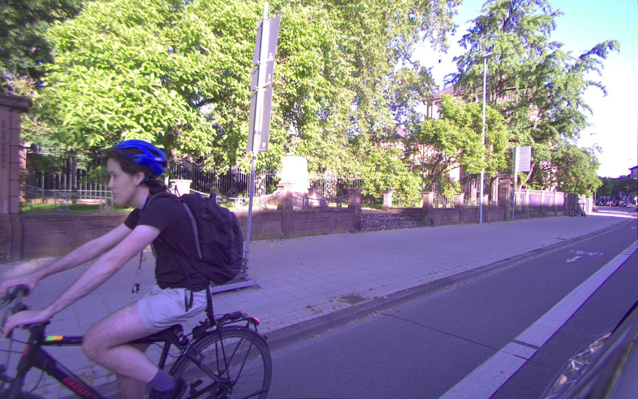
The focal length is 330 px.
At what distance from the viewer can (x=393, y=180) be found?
1859 cm

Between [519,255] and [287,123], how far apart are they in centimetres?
704

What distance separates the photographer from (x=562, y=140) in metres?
26.3

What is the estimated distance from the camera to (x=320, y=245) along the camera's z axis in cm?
827

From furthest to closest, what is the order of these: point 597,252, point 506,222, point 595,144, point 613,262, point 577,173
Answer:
point 577,173 → point 595,144 → point 506,222 → point 597,252 → point 613,262

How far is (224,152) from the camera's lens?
24.7 feet

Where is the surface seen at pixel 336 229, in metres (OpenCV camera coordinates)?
(0.71, 1.06, 10.79)

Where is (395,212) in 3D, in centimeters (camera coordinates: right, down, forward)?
(369, 72, 1497)

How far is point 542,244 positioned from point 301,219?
752 centimetres

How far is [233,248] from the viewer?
7.46m

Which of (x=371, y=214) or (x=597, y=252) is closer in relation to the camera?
(x=597, y=252)

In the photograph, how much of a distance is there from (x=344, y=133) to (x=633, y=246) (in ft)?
101

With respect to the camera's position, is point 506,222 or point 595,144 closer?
point 506,222

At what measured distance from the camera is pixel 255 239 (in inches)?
343

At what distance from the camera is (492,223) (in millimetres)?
16924

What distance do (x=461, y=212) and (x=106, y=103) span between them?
15.6m

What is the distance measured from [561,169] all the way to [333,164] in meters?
26.2

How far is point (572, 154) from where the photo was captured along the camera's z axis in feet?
98.8

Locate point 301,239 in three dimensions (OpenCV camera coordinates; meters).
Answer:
(-0.35, 1.15, 9.08)

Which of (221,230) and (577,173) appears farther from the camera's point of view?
(577,173)

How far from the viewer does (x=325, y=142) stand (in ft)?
85.4

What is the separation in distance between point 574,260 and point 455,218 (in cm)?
800

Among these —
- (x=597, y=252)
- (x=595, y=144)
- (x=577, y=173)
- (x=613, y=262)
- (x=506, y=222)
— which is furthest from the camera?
(x=577, y=173)
